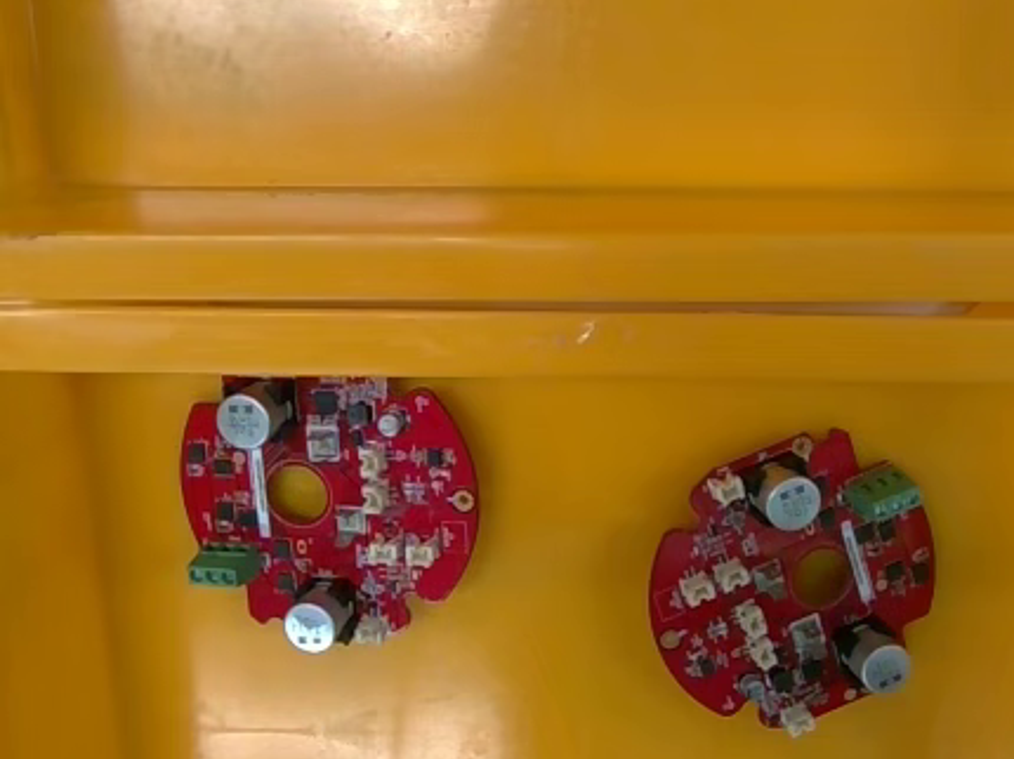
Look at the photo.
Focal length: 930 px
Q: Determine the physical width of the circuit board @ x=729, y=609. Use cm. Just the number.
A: 9.0
